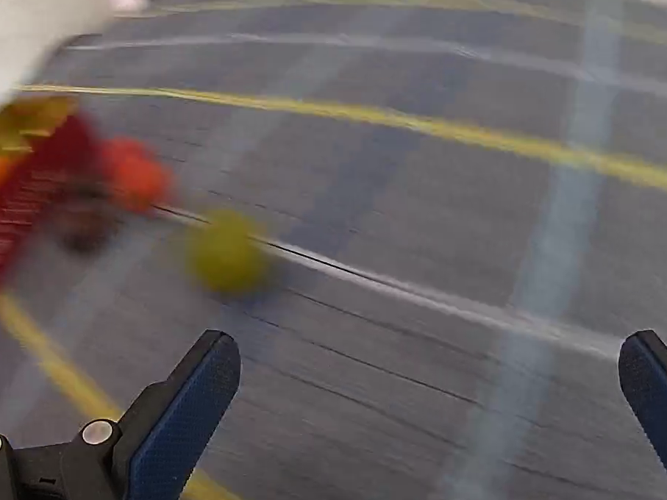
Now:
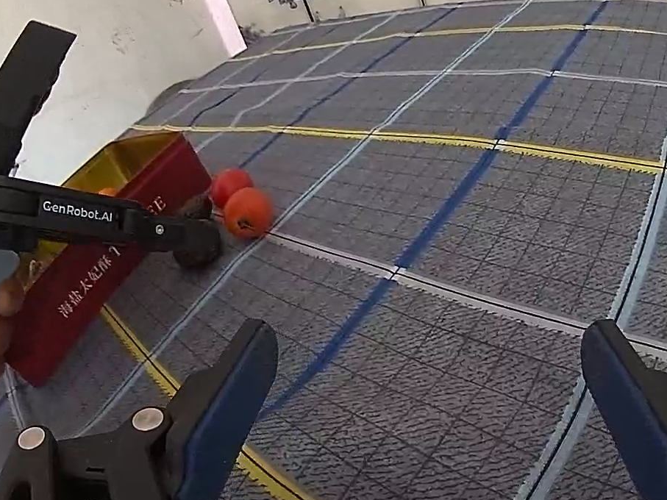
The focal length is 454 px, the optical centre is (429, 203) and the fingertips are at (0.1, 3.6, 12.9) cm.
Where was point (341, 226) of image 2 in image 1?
[251, 205]
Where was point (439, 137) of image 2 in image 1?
[352, 114]
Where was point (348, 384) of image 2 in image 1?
[265, 378]
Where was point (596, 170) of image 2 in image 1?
[513, 158]
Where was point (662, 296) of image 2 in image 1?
[582, 287]
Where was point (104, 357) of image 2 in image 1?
[3, 348]
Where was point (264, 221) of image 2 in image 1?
[169, 198]
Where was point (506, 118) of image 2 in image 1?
[422, 97]
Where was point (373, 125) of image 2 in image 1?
[283, 96]
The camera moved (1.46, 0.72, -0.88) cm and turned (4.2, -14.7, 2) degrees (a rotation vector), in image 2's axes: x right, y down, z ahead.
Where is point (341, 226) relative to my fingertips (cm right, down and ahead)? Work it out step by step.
In image 1: (251, 205)
Lens distortion: too large to triangulate
Depth by eye ≈ 25.7 cm
Right of the camera = (x − centre x) × depth / focal length = (341 − 429) × 25.7 / 454 = -5.0 cm
Down from the camera = (y − centre y) × depth / focal length = (226 − 203) × 25.7 / 454 = 1.3 cm
From the fingertips = (right, down, depth) − fingertips = (-5.0, 1.3, 25.7) − (0.1, 3.6, 12.9) = (-5.1, -2.3, 12.8) cm
Is that point where the fingertips would close? no
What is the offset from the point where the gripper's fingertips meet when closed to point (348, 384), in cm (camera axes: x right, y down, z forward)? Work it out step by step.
In image 1: (265, 378)
Lens distortion: too large to triangulate
Depth by eye ≈ 17.1 cm
Right of the camera ≈ -3.3 cm
Down from the camera ≈ 7.3 cm
From the fingertips = (right, down, depth) − fingertips = (-3.3, 7.3, 17.1) − (0.1, 3.6, 12.9) = (-3.4, 3.7, 4.2) cm
Is that point where the fingertips would close? no
